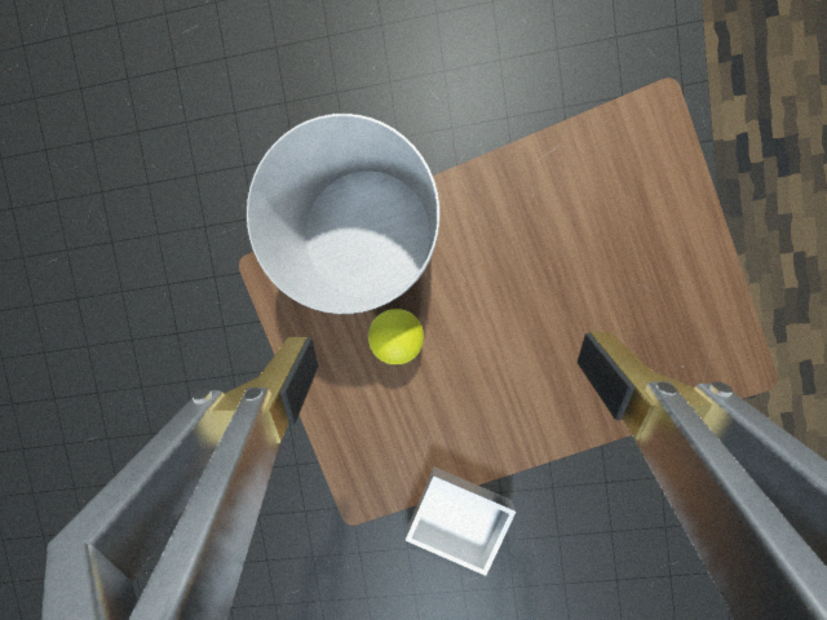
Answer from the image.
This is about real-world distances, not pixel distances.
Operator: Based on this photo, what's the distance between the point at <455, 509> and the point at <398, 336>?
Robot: approximately 18.2 cm
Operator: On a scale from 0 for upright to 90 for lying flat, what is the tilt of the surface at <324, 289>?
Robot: approximately 8 degrees
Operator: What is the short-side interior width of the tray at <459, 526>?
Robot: approximately 5.9 cm
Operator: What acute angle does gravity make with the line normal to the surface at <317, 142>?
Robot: approximately 88 degrees
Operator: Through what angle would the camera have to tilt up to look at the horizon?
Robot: approximately 84 degrees
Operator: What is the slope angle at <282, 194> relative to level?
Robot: approximately 86 degrees
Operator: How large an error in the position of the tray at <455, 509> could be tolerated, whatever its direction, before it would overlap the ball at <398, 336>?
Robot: approximately 10.8 cm
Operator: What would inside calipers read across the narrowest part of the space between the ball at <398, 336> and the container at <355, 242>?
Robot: approximately 0.9 cm
